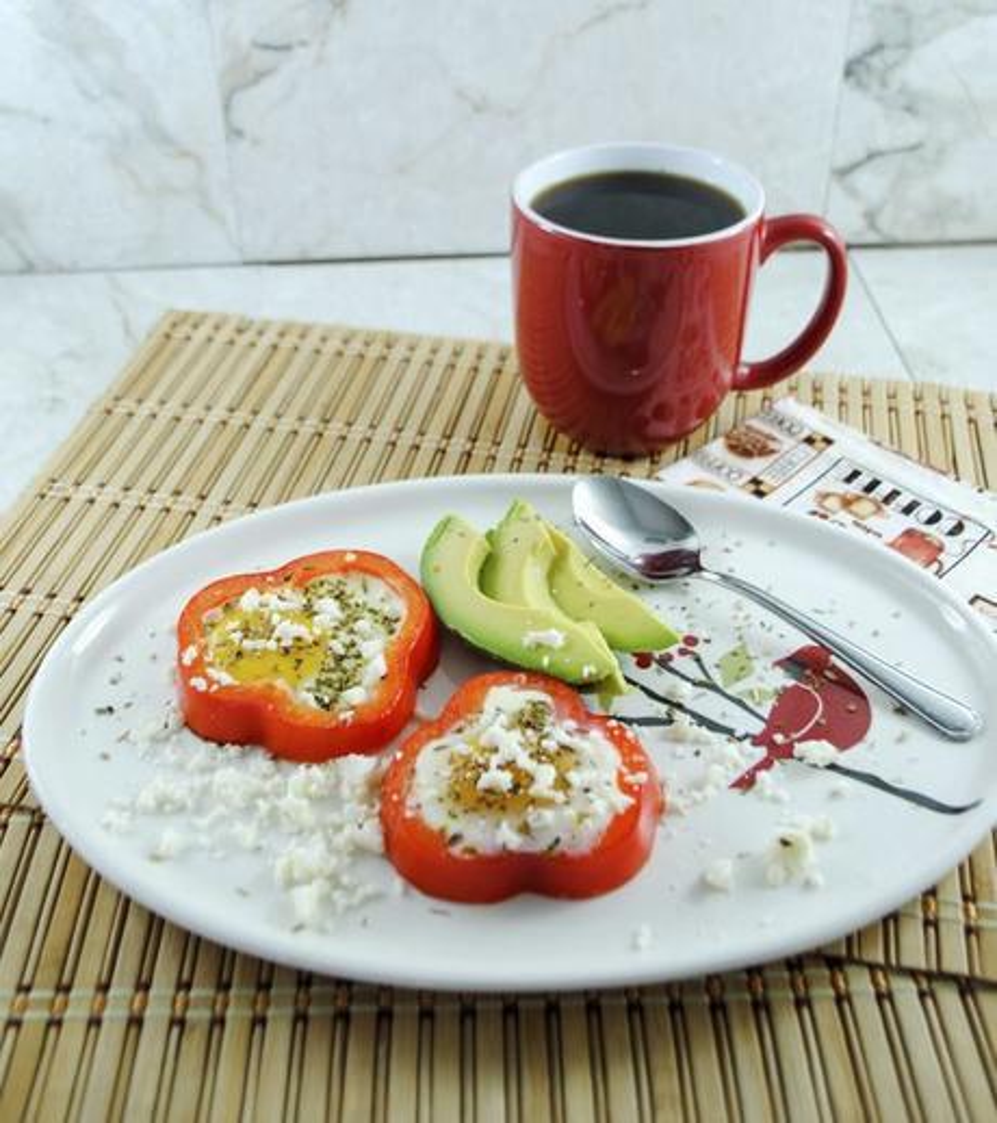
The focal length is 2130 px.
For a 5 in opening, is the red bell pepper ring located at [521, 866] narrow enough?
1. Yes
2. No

1. Yes

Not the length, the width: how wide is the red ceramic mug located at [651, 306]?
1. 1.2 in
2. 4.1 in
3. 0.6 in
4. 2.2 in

2. 4.1 in

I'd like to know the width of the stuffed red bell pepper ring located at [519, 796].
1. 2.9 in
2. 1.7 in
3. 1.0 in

1. 2.9 in

